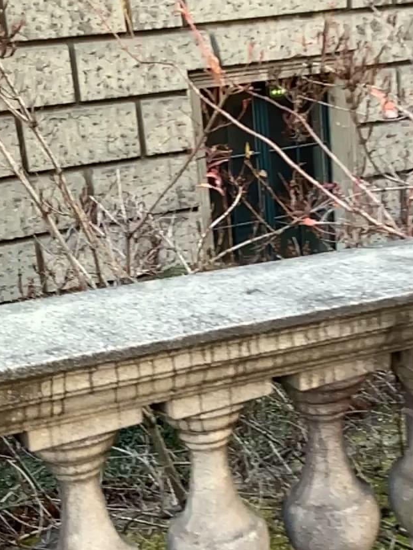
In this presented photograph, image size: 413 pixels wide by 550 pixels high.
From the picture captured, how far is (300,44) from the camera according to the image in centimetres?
318

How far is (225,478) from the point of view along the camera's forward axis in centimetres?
201

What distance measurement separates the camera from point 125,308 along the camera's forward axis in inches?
71.9

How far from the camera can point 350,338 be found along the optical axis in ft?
6.22

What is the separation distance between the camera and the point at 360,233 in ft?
7.99

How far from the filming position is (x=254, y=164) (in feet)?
9.13

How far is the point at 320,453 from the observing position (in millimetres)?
2054

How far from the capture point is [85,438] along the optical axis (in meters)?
1.82

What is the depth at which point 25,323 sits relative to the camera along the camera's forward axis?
1.75 m
